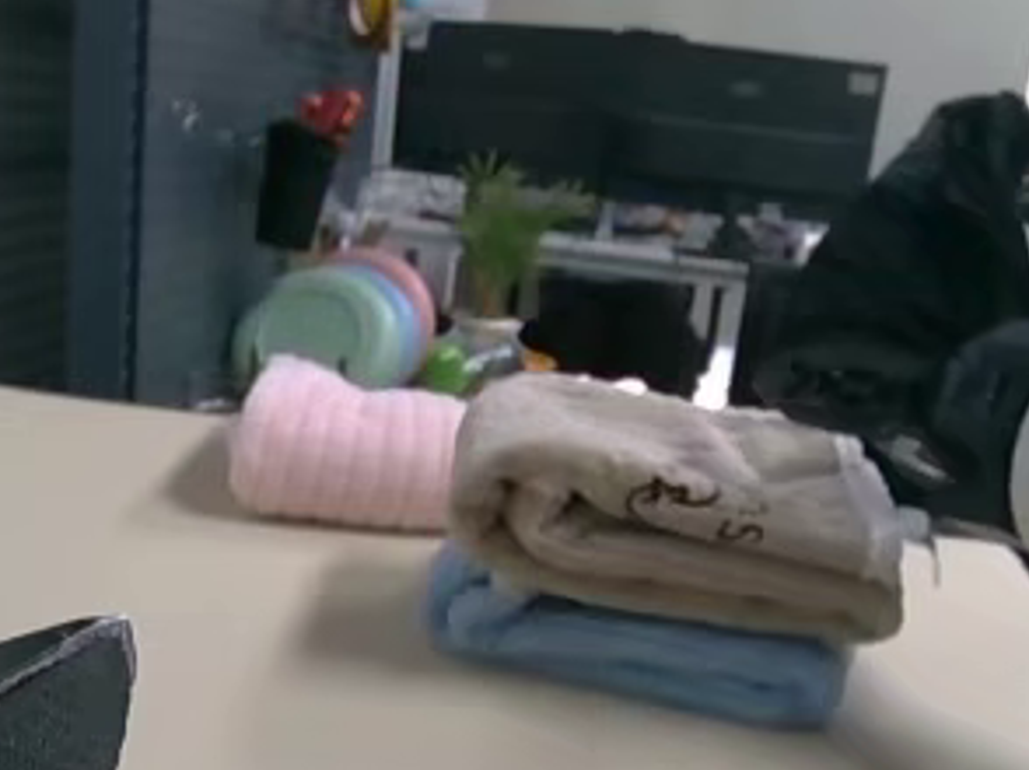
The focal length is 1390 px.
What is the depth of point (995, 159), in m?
1.28
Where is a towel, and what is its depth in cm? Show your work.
Pixel: (603, 495)
Endpoints: (457, 468), (901, 548)
Size in the image = sqrt((901 - 457)**2 + (548 - 468)**2) = 451 px
Actual size ~ 14.4 cm
Distance from the camera = focal length * actual size / size in the image = 1390 * 14.4 / 451 = 44.4 cm
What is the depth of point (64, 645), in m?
0.09
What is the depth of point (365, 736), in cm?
40.5
